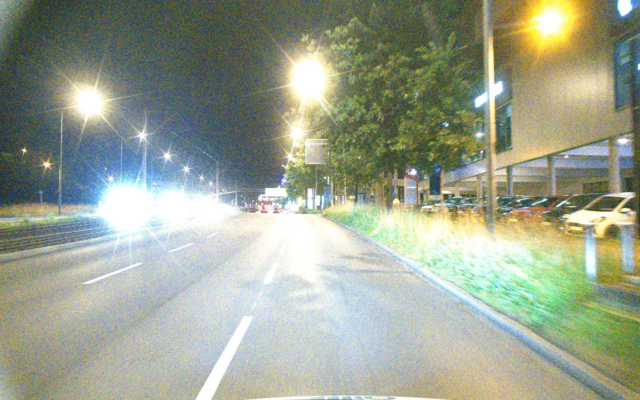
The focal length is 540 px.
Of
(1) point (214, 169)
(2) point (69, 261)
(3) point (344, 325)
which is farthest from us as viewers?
(1) point (214, 169)

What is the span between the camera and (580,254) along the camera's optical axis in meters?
7.50

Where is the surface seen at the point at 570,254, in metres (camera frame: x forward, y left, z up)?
(8.03, -3.66, -0.82)

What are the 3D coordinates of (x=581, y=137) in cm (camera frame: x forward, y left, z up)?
(2638, -1256, 278)

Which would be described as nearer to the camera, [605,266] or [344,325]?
[344,325]

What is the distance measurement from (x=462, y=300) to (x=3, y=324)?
627 cm

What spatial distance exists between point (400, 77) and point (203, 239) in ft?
32.5

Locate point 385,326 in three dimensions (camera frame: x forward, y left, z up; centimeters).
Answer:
(660, -74, -152)

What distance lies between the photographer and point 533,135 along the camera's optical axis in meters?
31.9

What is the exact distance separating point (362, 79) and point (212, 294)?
58.9 ft

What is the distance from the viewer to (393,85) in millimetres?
22371

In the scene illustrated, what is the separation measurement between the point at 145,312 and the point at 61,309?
1.22 meters

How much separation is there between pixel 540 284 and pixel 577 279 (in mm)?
611

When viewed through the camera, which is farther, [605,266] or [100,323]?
[605,266]

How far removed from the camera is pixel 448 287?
9393 mm

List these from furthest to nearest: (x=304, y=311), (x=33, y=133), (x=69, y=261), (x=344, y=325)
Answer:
(x=33, y=133) → (x=69, y=261) → (x=304, y=311) → (x=344, y=325)

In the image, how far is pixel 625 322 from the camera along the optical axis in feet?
17.1

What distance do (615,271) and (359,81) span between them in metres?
18.0

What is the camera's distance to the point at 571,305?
6427 millimetres

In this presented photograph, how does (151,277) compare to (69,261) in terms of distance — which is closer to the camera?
(151,277)

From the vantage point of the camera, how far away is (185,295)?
8.56 meters

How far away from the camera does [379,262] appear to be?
13.6 m

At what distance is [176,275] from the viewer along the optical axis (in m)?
10.8
